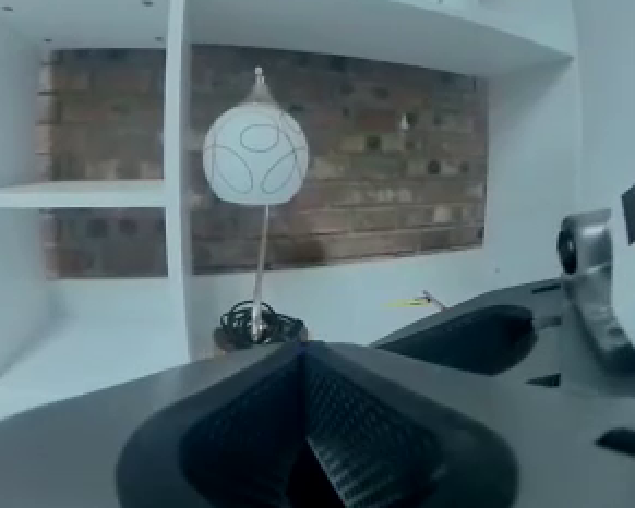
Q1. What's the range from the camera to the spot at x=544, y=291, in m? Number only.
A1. 0.142

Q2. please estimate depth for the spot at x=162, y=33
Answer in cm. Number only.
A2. 38.4

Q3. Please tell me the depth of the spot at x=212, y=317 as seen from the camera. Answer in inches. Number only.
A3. 23.7

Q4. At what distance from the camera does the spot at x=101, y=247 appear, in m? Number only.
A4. 0.579

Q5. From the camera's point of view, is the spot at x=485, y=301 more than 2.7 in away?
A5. yes

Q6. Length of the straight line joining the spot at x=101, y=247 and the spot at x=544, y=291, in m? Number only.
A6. 0.685

